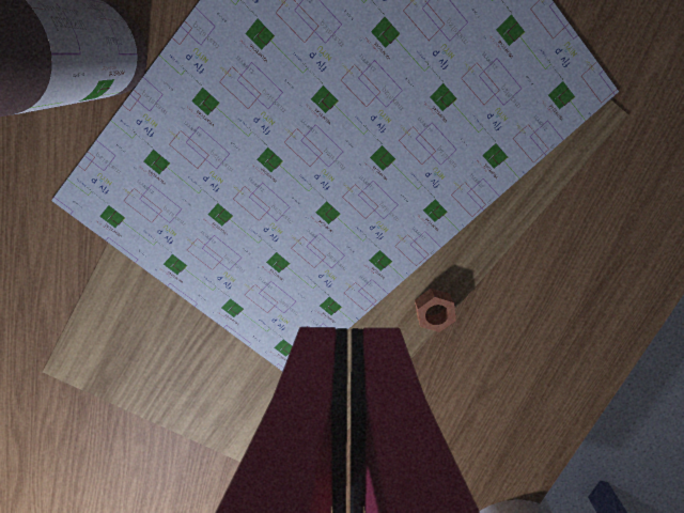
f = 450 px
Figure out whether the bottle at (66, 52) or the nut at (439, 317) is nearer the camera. the bottle
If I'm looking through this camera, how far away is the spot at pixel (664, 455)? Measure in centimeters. 161.0 centimeters or so.
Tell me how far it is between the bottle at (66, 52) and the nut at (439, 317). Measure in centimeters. It's about 26.7 centimeters.
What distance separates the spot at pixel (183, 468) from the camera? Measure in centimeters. Around 39.8 centimeters.
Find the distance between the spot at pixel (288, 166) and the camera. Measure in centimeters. 29.0 centimeters, roughly.
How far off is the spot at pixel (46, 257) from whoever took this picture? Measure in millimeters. I'd say 315 millimeters.
